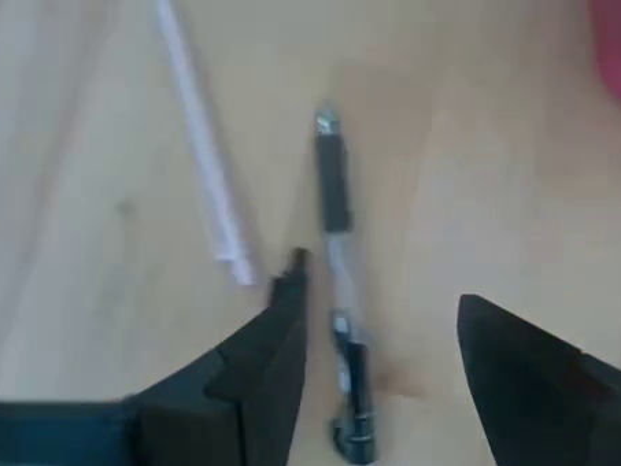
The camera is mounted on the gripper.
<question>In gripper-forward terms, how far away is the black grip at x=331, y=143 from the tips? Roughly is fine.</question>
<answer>0.08 metres from the fingertips.</answer>
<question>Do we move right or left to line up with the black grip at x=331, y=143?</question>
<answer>Left, that's it.</answer>
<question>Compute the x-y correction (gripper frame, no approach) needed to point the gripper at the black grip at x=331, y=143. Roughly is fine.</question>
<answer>Move the gripper 0.01 metres left and 0.03 metres up.</answer>
